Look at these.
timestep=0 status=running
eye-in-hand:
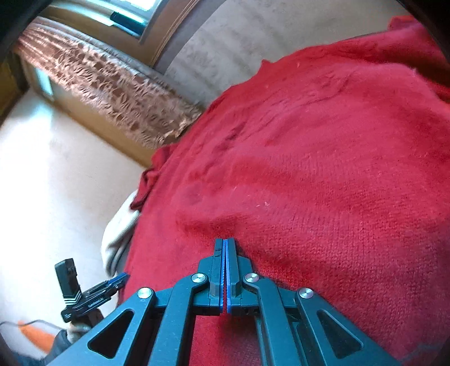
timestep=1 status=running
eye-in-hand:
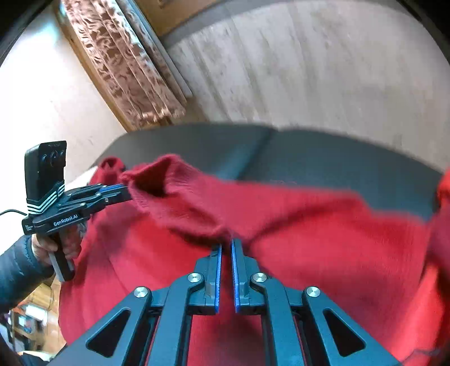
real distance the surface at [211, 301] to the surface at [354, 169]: 21.6cm.
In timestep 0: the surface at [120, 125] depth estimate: 67.9cm.
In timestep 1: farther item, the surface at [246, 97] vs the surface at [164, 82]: The surface at [246, 97].
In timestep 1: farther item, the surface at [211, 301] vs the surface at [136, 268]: The surface at [136, 268].
